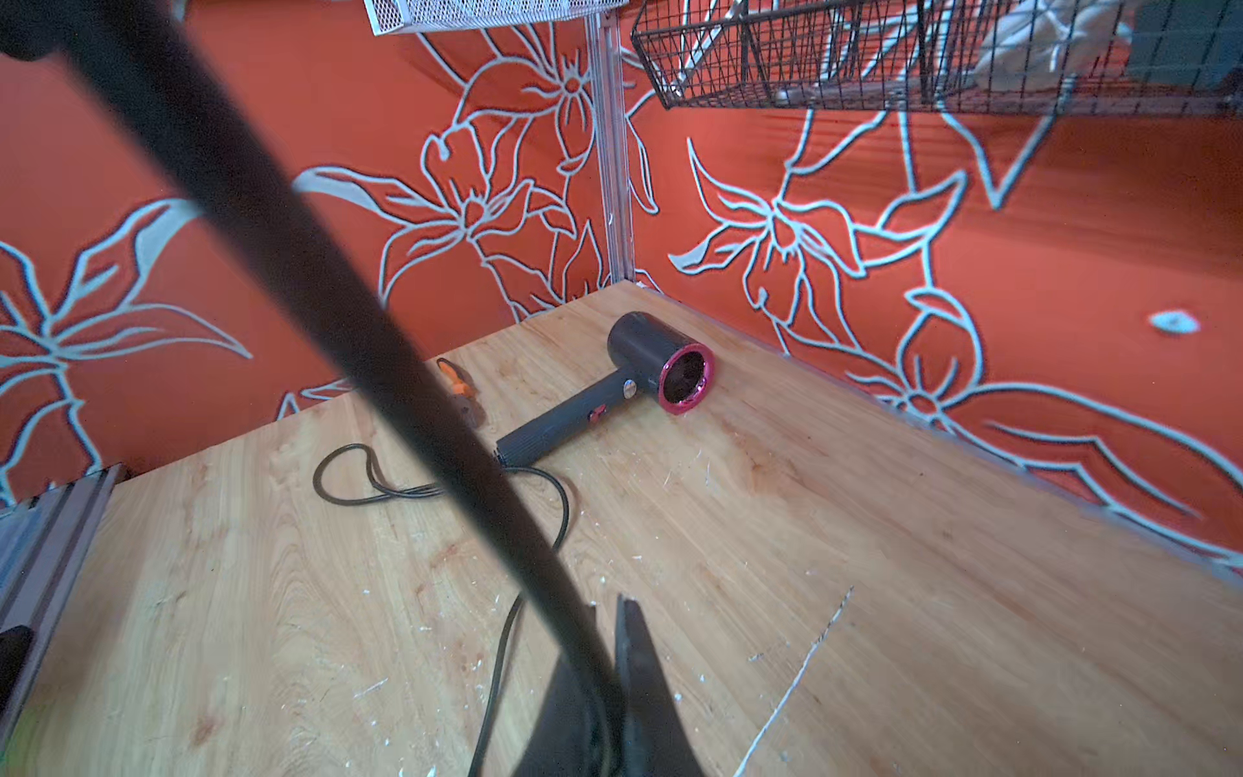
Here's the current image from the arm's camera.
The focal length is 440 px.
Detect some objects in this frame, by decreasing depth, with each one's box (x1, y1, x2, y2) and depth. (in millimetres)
orange tool: [436, 357, 482, 429]; 524 mm
black hair dryer: [497, 311, 715, 467]; 454 mm

